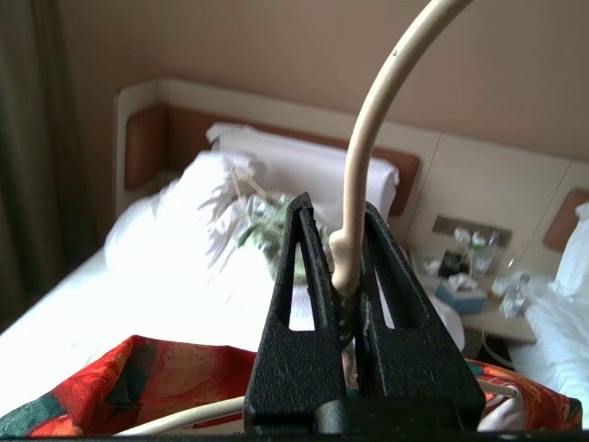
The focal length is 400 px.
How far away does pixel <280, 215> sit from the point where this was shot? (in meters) The depth is 1.09 m.
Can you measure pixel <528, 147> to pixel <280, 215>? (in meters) It's about 1.12 m.
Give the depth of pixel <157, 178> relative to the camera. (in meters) I'd estimate 1.70 m.
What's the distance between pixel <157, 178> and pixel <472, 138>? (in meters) Close to 1.32 m.
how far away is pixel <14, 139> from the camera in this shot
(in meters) 1.69 m or so.
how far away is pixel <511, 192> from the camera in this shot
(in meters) Roughly 1.67 m.
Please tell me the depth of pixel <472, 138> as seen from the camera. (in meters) 1.58 m or so.
